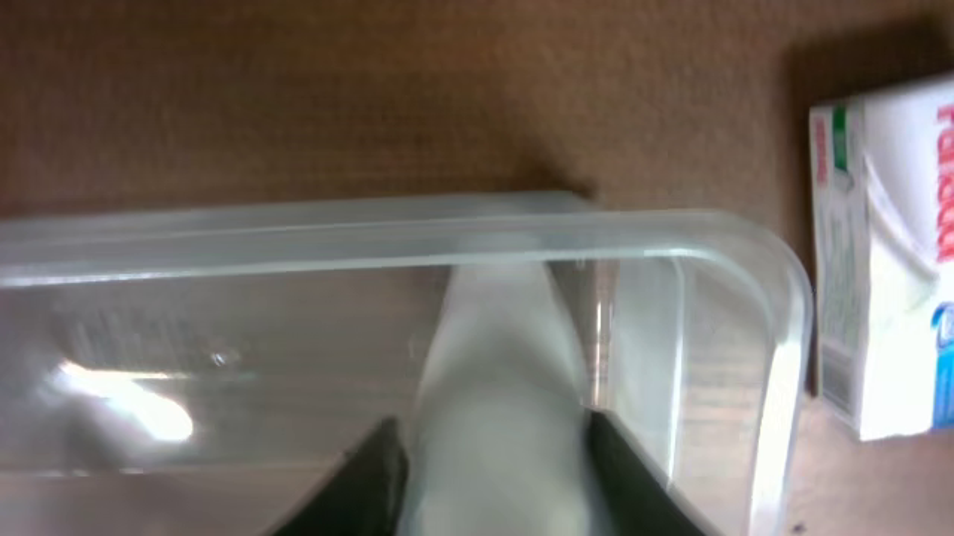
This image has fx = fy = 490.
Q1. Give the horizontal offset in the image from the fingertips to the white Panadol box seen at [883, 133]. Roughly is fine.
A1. 12 cm to the right.

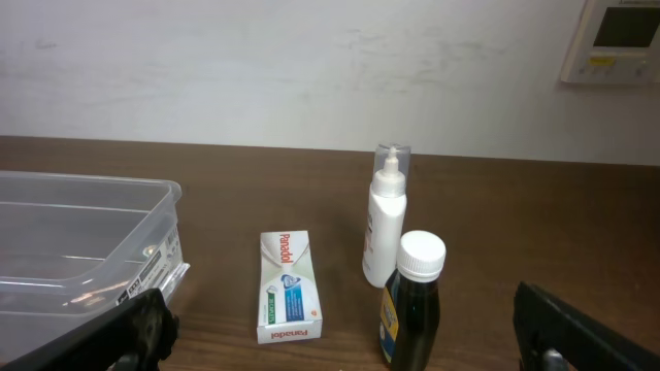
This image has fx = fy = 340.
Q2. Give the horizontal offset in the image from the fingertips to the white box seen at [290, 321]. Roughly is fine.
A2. 3 cm to the left.

